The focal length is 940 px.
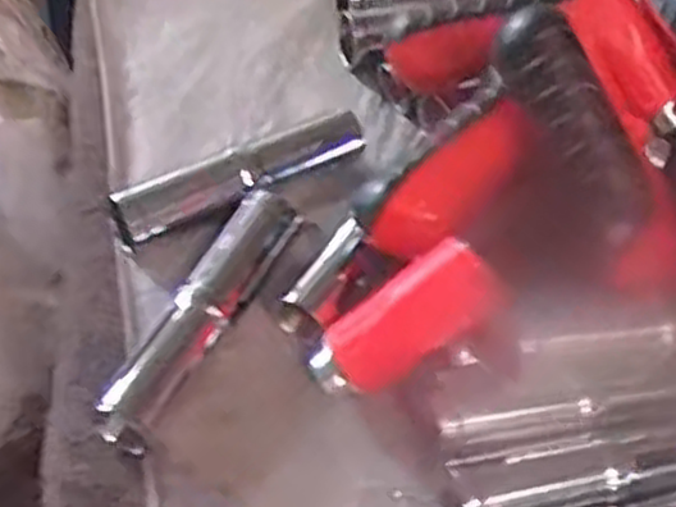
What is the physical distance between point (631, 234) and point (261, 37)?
24.0cm

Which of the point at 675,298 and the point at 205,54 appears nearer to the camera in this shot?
the point at 675,298

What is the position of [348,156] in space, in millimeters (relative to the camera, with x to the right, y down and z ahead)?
(5, -46, 458)

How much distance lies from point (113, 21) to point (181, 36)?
0.039 m

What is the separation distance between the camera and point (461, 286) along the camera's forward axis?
355mm

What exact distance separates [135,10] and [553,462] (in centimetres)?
33.5

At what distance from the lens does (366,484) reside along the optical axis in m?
0.364

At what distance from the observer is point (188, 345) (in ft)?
1.225

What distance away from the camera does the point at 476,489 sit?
13.69 inches

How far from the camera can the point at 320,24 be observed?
52.3cm

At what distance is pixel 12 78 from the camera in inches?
24.98

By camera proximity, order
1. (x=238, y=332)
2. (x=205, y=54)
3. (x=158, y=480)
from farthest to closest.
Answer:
(x=205, y=54)
(x=238, y=332)
(x=158, y=480)

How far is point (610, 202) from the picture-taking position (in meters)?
0.375

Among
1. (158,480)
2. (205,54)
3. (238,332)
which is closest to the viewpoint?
(158,480)

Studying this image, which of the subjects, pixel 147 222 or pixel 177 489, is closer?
pixel 177 489

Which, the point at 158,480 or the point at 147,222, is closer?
the point at 158,480

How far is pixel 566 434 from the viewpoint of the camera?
36.5cm

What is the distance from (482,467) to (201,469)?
10.7 cm

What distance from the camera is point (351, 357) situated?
0.369 meters

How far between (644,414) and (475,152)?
124 mm

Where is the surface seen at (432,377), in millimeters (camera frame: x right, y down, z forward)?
(38, 50, 381)

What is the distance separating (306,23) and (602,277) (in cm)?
23.4

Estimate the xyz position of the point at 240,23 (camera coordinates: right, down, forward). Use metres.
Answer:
(-0.054, -0.127, 0.524)
